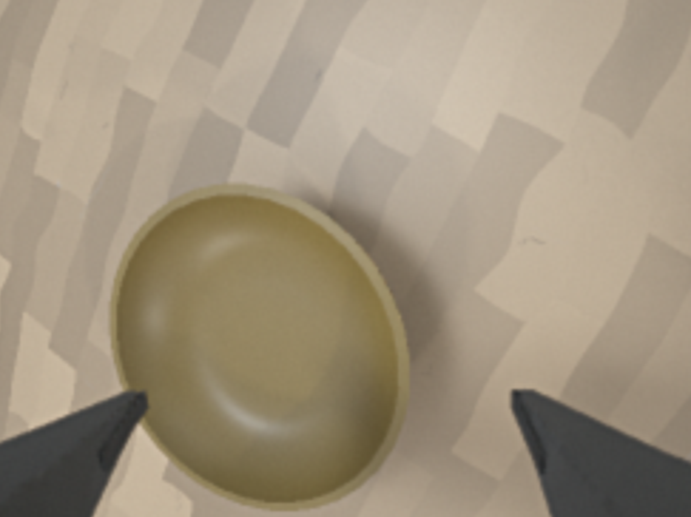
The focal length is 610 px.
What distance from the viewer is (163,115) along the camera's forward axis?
0.195 meters

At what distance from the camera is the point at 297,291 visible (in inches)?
7.17

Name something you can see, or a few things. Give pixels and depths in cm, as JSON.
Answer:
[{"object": "bowl", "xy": [260, 347], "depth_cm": 19.0}]

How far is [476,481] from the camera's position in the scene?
6.93 inches

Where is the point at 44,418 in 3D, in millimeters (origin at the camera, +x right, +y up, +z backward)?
(-133, -72, -242)

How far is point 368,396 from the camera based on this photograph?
175 mm

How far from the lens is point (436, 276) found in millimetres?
171

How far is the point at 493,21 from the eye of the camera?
154 mm

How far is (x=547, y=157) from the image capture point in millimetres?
155

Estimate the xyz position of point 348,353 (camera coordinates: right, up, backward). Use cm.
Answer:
(0.1, -2.8, -17.9)

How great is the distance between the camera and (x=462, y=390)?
17.3 cm
